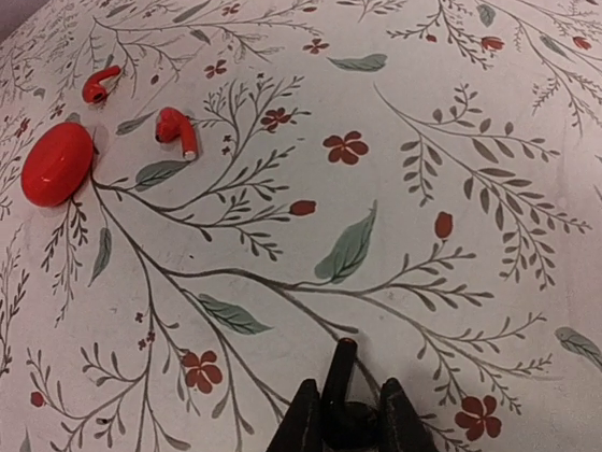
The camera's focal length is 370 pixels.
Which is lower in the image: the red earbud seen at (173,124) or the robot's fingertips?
The robot's fingertips
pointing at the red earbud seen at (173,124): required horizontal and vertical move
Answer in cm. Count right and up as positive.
(-7.8, 5.7)
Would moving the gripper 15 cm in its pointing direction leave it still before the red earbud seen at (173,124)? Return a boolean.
False
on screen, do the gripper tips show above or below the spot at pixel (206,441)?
Above
